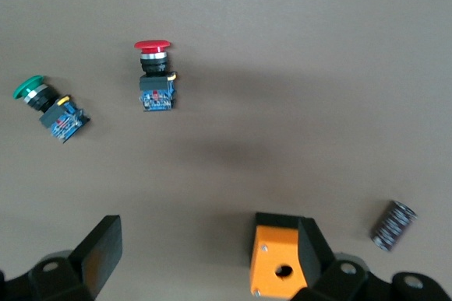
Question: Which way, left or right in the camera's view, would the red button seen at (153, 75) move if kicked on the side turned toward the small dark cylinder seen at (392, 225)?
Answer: left

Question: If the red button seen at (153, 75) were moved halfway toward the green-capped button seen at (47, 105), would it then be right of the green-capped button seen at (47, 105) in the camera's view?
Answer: yes

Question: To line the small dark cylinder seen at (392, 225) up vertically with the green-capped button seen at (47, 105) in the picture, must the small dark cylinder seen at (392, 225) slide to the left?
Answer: yes

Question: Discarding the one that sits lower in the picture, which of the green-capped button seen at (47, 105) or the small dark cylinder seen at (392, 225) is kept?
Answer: the green-capped button

